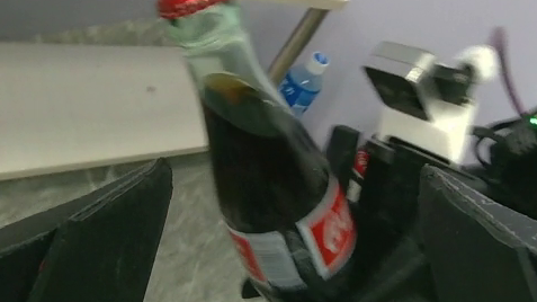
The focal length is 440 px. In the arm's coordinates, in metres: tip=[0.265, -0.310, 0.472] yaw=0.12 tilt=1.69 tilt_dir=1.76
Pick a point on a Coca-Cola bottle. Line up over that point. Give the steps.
Coca-Cola bottle: at (282, 200)
Going straight down, the gripper lands at: (185, 301)
Gap right in the image ≈ 0.011 m
Gap up in the image ≈ 0.015 m
Image right, in the arm's axes = (cos(yaw), sin(yaw)) = (cos(0.12), sin(0.12)) = (0.993, 0.120)
Image up, in the arm's axes = (-sin(yaw), cos(yaw)) = (-0.120, 0.993)
Move = gap right × image right + gap up × image up = 0.011 × (0.993, 0.120) + 0.015 × (-0.120, 0.993) = (0.009, 0.016) m
Goal = tip + move = (0.265, -0.310) + (0.009, 0.016) = (0.274, -0.294) m
Distance to move = √(0.009² + 0.016²) = 0.018 m
Lined up before the move (within 0.02 m)? 0.018 < 0.02, so yes
